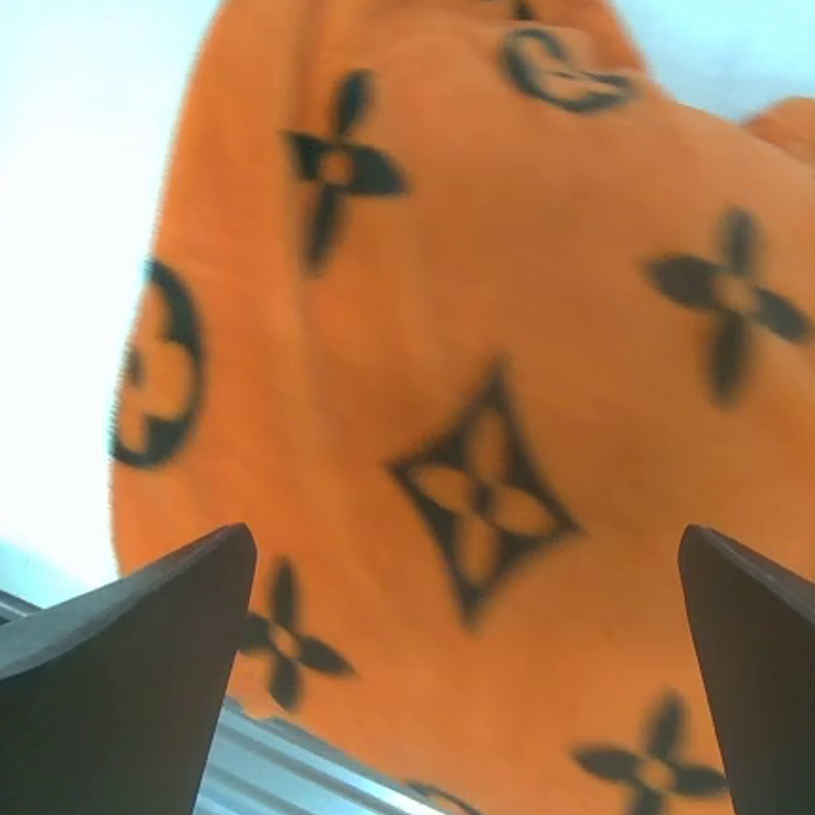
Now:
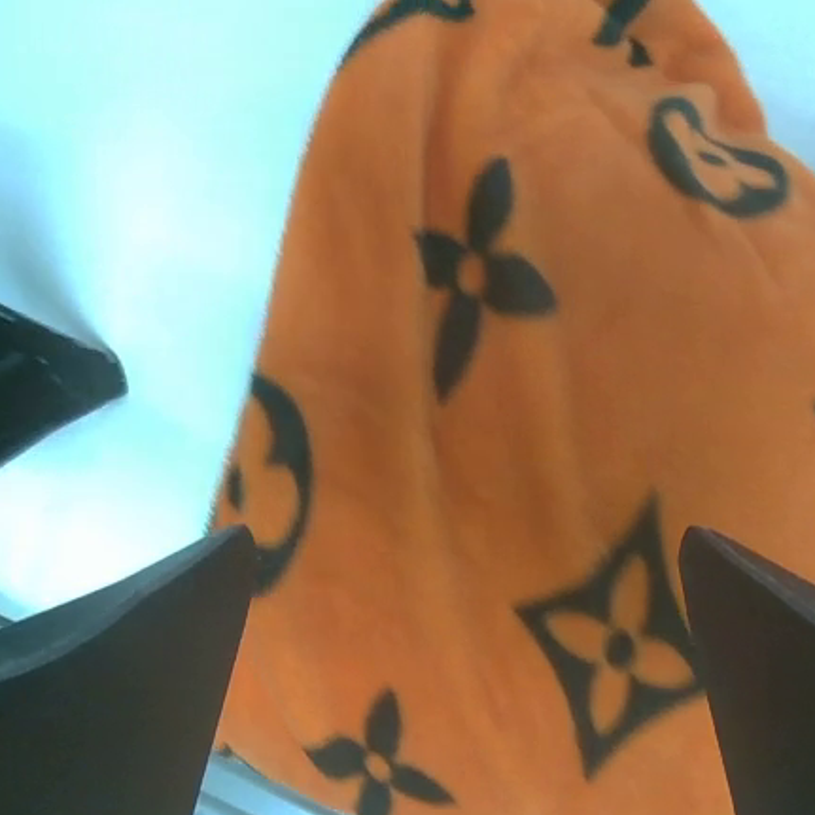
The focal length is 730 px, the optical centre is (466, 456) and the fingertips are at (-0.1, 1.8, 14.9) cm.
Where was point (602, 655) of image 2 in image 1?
[468, 506]
